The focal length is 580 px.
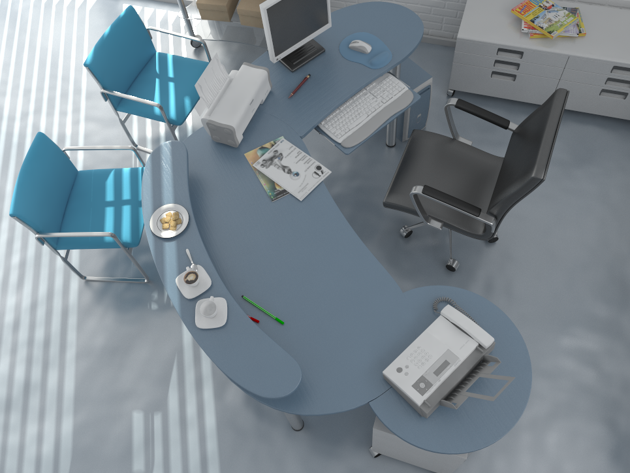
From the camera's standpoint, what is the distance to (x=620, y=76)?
10.4 feet

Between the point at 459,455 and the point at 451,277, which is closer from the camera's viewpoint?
the point at 459,455

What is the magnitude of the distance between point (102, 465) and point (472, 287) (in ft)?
6.70

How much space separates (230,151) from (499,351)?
144 centimetres

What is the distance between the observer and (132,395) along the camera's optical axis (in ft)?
9.61

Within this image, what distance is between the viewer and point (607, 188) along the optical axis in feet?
10.8

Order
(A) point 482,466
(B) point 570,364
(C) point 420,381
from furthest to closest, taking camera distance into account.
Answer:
(B) point 570,364
(A) point 482,466
(C) point 420,381

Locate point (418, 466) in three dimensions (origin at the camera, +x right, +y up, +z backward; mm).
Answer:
(459, -1021, -2590)

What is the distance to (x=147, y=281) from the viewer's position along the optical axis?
10.5 ft

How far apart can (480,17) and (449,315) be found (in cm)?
203

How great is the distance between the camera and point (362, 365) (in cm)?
214

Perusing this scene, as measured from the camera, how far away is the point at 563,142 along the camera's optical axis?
11.4ft

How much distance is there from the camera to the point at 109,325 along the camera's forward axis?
312 cm

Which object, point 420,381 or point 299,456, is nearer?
point 420,381

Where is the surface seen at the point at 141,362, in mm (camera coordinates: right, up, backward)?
(-898, -652, -3009)

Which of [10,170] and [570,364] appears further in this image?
[10,170]

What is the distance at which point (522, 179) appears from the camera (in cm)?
235

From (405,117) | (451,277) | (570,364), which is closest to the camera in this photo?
(570,364)

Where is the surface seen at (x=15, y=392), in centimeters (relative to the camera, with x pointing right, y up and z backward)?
(-154, -80, -299)

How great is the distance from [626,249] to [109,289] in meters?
2.82

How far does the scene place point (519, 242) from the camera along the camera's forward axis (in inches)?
125

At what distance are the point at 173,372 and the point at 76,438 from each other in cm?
55

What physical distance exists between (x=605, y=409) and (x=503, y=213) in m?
1.07
